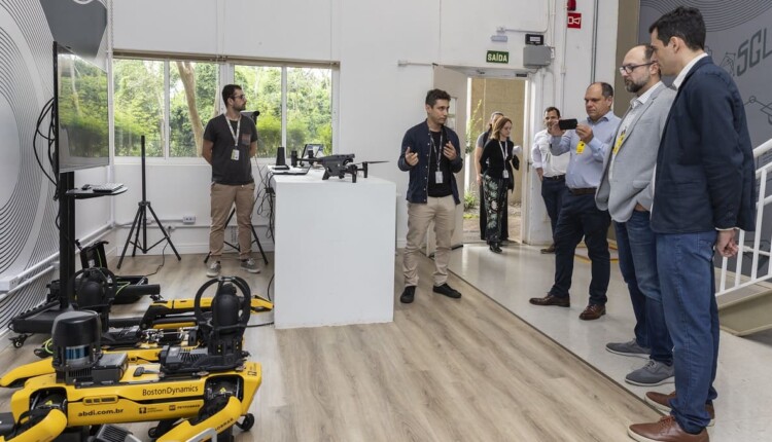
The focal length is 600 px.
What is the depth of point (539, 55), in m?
7.484
